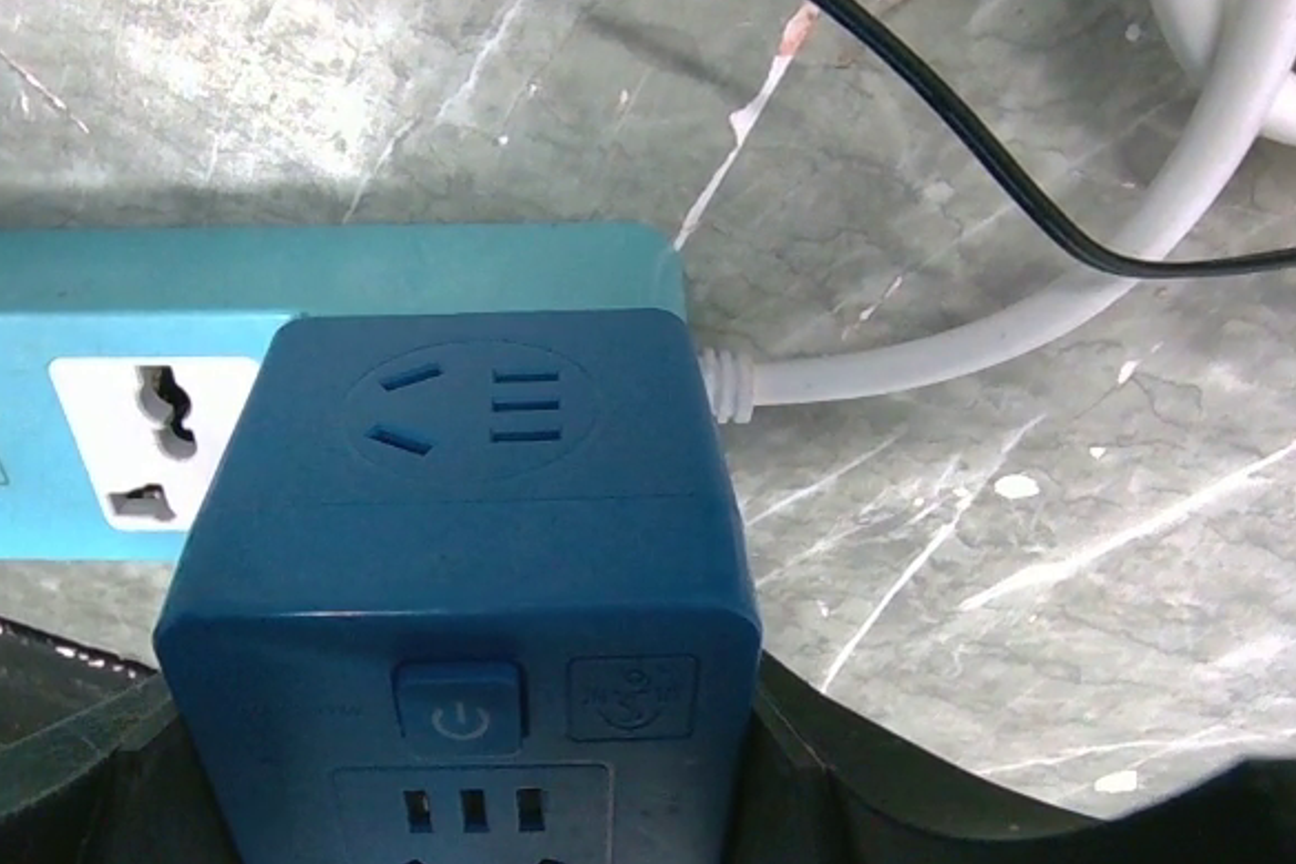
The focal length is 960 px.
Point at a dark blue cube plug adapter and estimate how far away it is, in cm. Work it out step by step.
Position in the image: (459, 621)
Edge pixels: (157, 627), (753, 614)
Span in pixels = √((753 - 157)² + (627 - 614)²) = 596 px
True span ≈ 5.7 cm
Distance = focal length × true span / span in pixels = 960 × 5.7 / 596 = 9.2 cm
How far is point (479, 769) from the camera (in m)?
0.104
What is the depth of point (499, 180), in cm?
15.5
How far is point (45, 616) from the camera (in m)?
0.224
